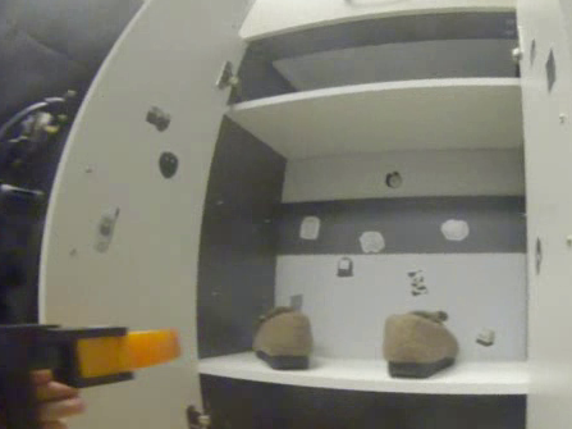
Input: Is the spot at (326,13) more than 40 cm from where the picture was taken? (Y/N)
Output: Y
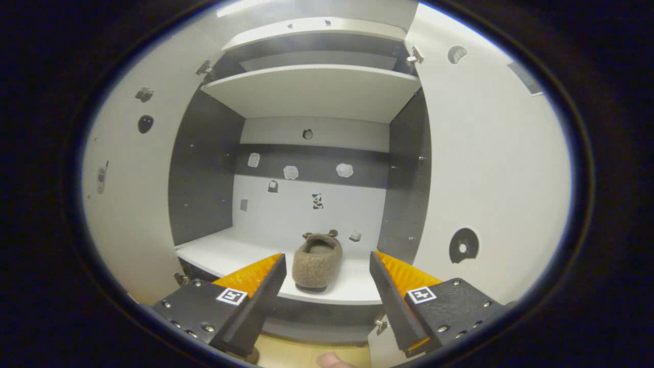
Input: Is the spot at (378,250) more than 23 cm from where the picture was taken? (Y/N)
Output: Y
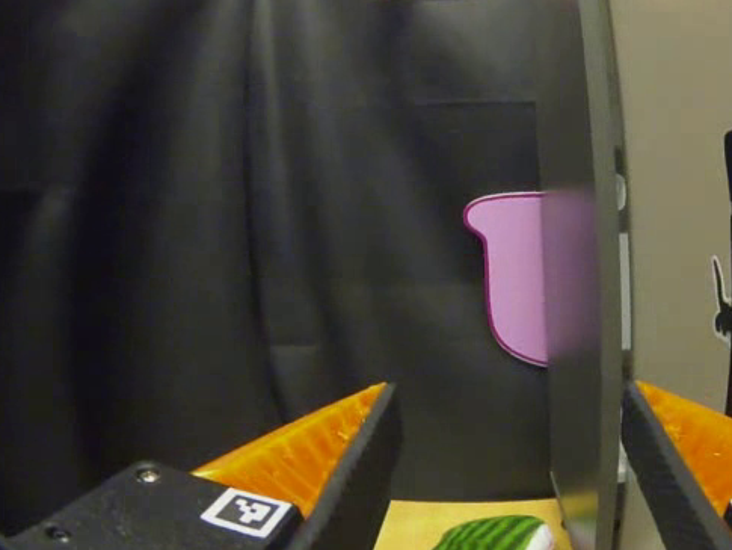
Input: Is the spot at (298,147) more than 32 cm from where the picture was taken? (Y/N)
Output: Y
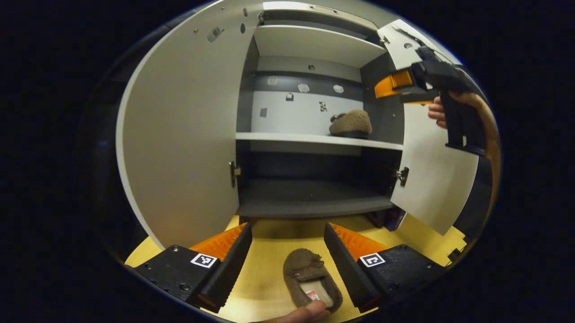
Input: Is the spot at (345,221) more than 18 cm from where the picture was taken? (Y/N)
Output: Y
